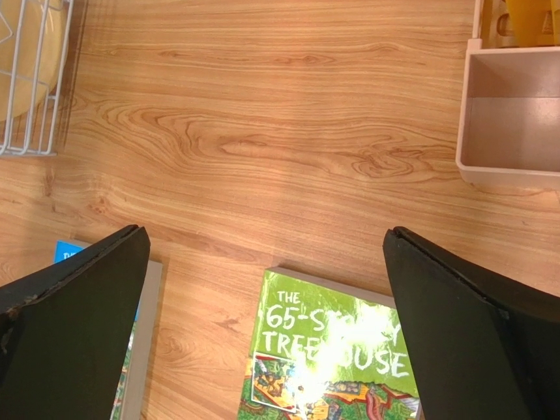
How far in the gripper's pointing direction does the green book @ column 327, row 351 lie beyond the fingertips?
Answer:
approx. 1.8 cm
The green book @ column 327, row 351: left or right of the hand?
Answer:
right
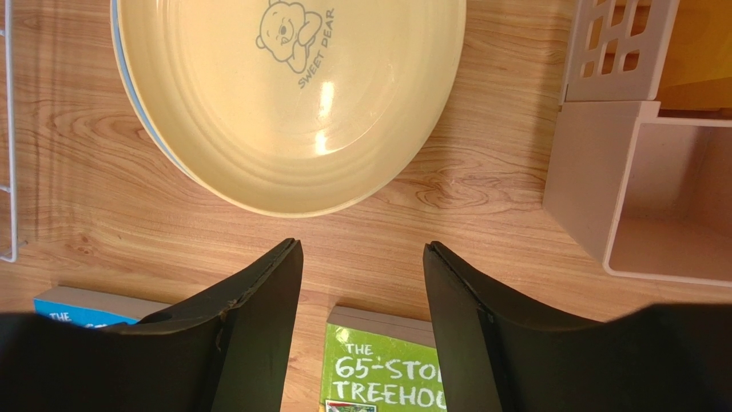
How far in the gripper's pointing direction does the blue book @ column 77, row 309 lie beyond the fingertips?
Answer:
approx. 3.9 cm
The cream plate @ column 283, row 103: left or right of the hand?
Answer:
left
